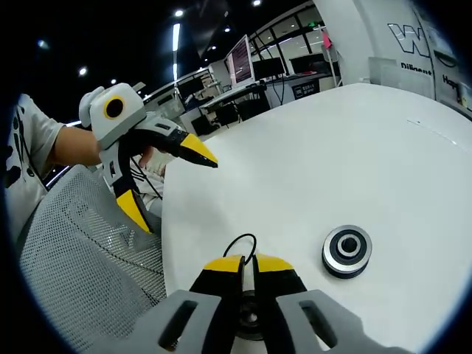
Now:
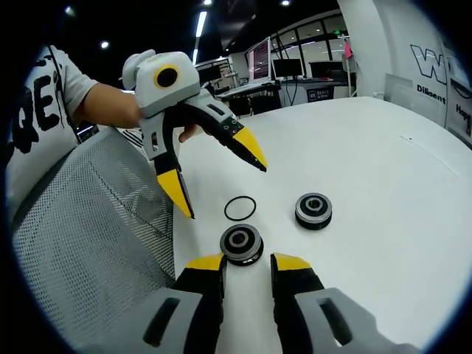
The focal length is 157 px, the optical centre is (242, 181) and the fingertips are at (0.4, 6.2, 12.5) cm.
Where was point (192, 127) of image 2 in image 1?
[147, 150]
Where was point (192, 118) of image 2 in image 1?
[146, 141]
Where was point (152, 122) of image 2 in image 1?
[109, 152]
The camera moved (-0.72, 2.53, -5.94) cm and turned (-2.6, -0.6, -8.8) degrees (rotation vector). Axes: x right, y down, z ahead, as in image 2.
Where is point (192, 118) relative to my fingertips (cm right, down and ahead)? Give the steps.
Same point in image 1: (146, 141)
Lens distortion: too large to triangulate
Estimated depth ≈ 17.5 cm
Right of the camera ≈ -6.1 cm
Down from the camera ≈ -7.7 cm
From the fingertips = (right, down, depth) − fingertips = (-6.1, -7.7, 17.5) − (0.4, 6.2, 12.5) = (-6.5, -13.9, 5.0) cm
Would closing now pinch that exact spot? no
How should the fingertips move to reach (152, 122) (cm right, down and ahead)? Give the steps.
Same point in image 1: (109, 152)
Lens distortion: too large to triangulate
Estimated depth ≈ 14.9 cm
Right of the camera ≈ -10.4 cm
Down from the camera ≈ -6.8 cm
From the fingertips = (right, down, depth) − fingertips = (-10.4, -6.8, 14.9) − (0.4, 6.2, 12.5) = (-10.8, -13.0, 2.4) cm
Would closing now pinch that exact spot? no
